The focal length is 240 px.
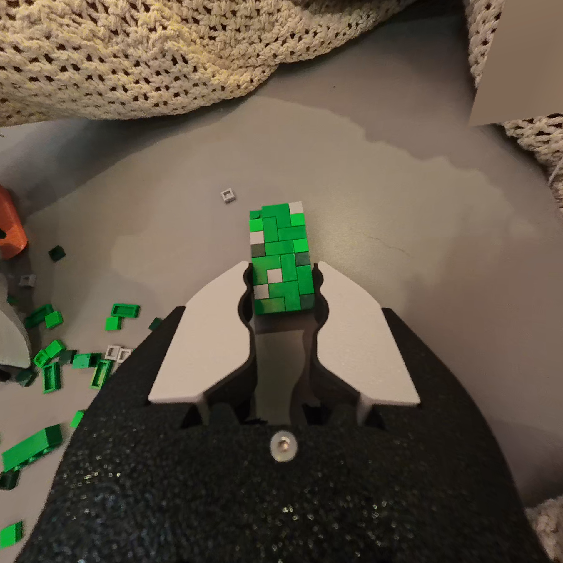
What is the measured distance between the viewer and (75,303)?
0.503 feet

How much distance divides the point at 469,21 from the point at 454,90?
3.8 cm

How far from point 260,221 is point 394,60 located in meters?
0.185

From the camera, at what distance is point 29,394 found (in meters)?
0.139

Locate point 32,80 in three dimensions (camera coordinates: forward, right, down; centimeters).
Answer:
(13.5, -14.3, -11.5)

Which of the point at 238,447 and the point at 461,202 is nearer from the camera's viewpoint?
the point at 238,447

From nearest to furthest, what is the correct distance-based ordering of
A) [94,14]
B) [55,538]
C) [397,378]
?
[55,538] < [397,378] < [94,14]

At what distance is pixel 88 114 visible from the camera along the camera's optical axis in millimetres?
164

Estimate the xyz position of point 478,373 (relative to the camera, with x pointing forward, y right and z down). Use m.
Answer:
(0.124, 0.102, 0.048)

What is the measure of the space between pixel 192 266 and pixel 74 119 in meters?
0.181

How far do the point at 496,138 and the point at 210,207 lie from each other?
203 mm

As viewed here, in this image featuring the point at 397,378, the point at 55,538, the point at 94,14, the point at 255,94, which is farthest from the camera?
the point at 255,94

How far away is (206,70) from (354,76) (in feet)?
0.379

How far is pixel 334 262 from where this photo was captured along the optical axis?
0.485 ft

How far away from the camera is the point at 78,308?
15.2cm

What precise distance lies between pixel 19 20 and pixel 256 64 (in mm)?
134

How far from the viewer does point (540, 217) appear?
145mm

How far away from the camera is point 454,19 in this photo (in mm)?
198

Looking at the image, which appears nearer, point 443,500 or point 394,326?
point 443,500

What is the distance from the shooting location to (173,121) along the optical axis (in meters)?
0.192

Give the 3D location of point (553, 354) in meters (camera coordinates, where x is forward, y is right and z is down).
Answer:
(0.123, 0.141, 0.038)

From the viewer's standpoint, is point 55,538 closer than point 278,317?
Yes

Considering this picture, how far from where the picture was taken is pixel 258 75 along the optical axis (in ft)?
0.614
